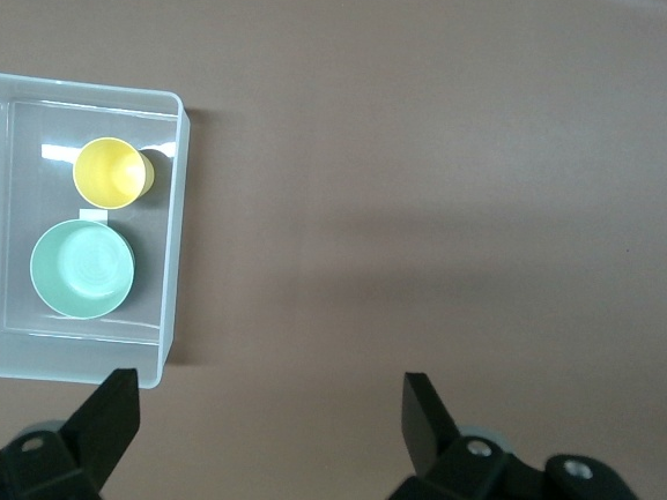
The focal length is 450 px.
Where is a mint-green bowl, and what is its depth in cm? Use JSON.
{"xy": [82, 262], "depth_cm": 57.1}
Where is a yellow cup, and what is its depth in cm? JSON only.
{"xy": [113, 173], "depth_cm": 54.9}
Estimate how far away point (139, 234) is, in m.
0.57
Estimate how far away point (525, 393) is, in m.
0.63
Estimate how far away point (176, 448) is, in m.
0.60
